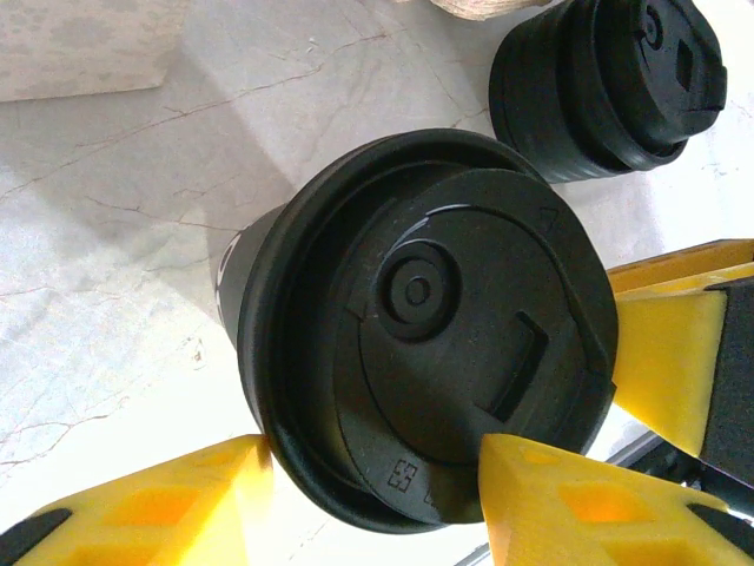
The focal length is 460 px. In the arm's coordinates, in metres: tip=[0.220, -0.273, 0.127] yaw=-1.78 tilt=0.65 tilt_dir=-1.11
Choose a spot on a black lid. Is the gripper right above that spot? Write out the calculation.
Black lid: pixel (448, 330)
Spot straight below the gripper: (374, 459)
Error right in the image ≈ 0.009 m
Error up in the image ≈ 0.027 m
Image right, in the arm's axes = (cos(yaw), sin(yaw)) = (cos(-1.78), sin(-1.78)) = (-0.208, -0.978)
Image up, in the arm's axes = (-sin(yaw), cos(yaw)) = (0.978, -0.208)
Move = error right × image right + error up × image up = 0.009 × (-0.208, -0.978) + 0.027 × (0.978, -0.208) = (0.025, -0.014) m
Goal = tip + move = (0.220, -0.273) + (0.025, -0.014) = (0.245, -0.287) m
Length of the move = √(0.025² + (-0.014)²) = 0.029 m
Lined up (within 0.02 m)? 0.029 ≥ 0.02, so no
